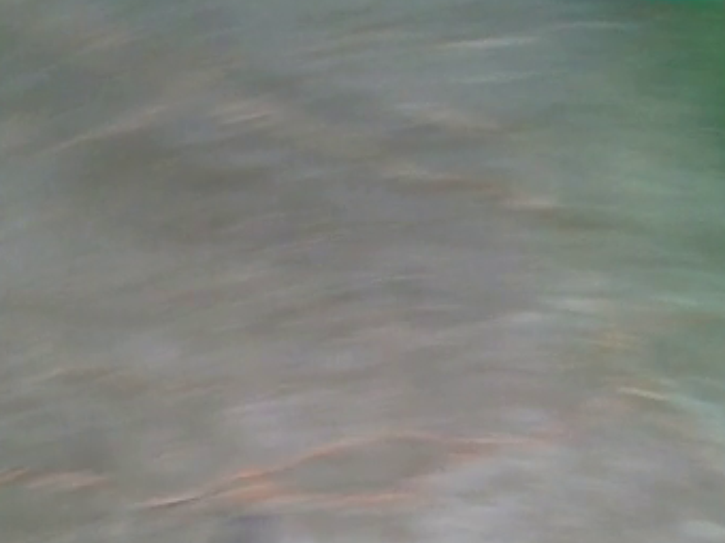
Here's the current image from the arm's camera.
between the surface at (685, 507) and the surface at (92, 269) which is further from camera Probably the surface at (685, 507).
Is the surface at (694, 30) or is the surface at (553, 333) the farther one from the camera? The surface at (694, 30), I'd say.
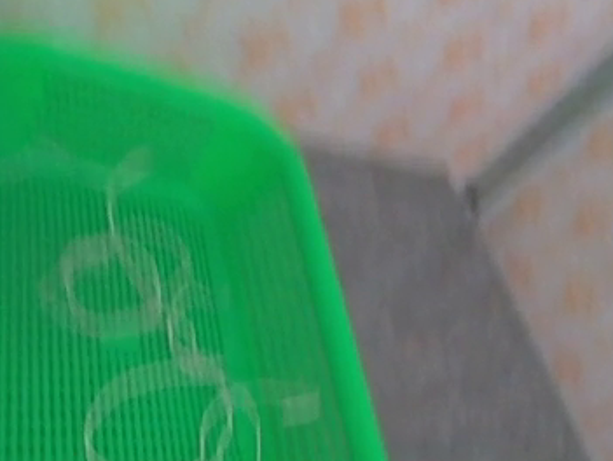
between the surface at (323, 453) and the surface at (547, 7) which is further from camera Probably the surface at (547, 7).
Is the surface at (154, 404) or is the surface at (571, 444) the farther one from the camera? The surface at (571, 444), I'd say.
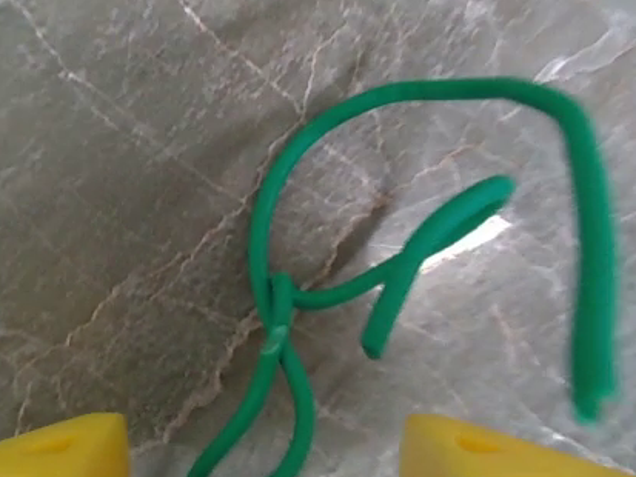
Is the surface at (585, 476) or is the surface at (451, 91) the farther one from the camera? The surface at (451, 91), I'd say.
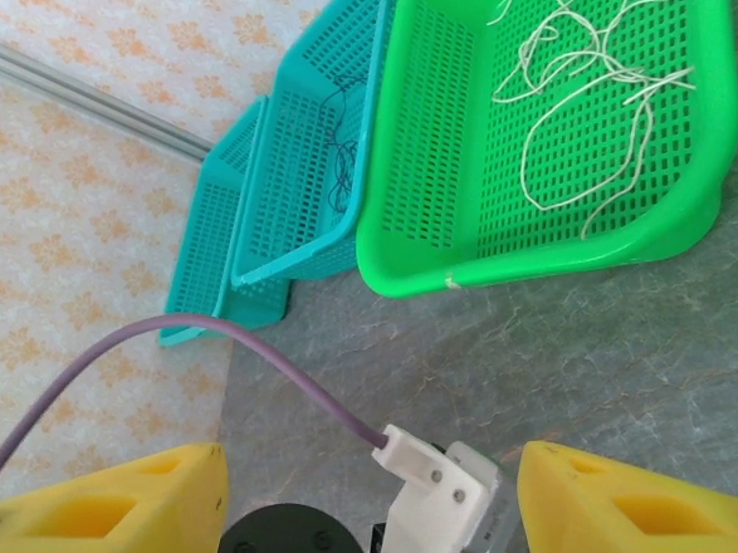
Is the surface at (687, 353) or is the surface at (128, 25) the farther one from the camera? The surface at (128, 25), I'd say.
